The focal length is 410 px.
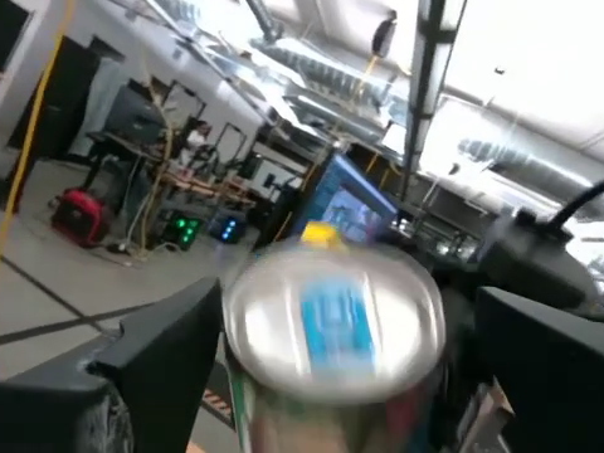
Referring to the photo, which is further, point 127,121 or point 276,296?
point 127,121

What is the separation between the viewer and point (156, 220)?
4.66m

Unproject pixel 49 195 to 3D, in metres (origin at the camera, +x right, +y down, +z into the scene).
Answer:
(-2.734, -0.334, 4.432)

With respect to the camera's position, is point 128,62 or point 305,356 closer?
point 305,356

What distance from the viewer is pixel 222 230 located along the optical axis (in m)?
5.66

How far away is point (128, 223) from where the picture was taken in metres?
4.31

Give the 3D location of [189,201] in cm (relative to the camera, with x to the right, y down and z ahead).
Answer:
(-136.7, -29.7, 497.8)

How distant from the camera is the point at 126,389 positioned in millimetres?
62

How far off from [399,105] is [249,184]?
2.19 metres

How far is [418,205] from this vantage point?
4.80 meters

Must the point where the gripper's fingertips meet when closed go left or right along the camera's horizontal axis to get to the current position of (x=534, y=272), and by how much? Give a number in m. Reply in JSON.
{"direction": "right", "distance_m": 0.105}

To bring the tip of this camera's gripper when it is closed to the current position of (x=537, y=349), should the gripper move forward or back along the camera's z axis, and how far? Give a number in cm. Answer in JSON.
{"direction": "back", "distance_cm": 3.0}

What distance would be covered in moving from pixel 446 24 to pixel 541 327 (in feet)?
6.98

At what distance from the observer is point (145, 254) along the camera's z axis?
4394 mm

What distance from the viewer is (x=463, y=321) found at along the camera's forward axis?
7.13 inches

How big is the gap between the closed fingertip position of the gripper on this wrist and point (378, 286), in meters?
0.01

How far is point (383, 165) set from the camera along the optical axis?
5.25 meters

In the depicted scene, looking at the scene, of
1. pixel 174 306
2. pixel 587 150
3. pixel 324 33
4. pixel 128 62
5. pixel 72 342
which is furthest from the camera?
pixel 128 62

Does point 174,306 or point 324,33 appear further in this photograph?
point 324,33

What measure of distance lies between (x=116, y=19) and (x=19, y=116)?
5.098 ft

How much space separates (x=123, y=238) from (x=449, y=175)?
11.949ft

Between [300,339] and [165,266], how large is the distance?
4.54 metres

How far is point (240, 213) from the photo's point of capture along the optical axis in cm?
561.9

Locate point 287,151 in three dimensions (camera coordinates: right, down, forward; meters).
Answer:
(-0.197, -1.021, 5.587)

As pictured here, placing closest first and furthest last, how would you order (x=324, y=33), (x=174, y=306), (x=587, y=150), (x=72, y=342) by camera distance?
1. (x=174, y=306)
2. (x=72, y=342)
3. (x=587, y=150)
4. (x=324, y=33)

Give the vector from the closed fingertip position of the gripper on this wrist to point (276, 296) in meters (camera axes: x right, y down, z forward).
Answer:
(-0.019, -0.002, -0.003)

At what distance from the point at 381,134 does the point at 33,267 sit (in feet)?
12.59
